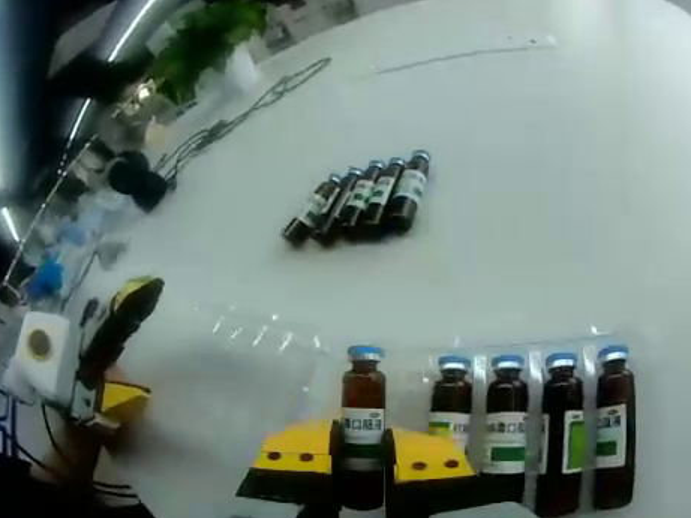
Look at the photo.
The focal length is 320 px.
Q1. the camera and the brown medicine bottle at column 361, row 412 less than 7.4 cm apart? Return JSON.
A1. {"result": false}

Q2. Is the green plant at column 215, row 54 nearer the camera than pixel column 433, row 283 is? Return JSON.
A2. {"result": false}

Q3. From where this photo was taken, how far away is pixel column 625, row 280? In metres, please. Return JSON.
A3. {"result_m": 0.113}

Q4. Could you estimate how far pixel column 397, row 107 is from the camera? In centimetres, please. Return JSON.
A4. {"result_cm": 31.1}

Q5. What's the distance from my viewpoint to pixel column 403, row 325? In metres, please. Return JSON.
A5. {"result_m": 0.166}

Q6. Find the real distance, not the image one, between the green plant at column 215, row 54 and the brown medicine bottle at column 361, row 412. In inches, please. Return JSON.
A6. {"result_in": 33.5}

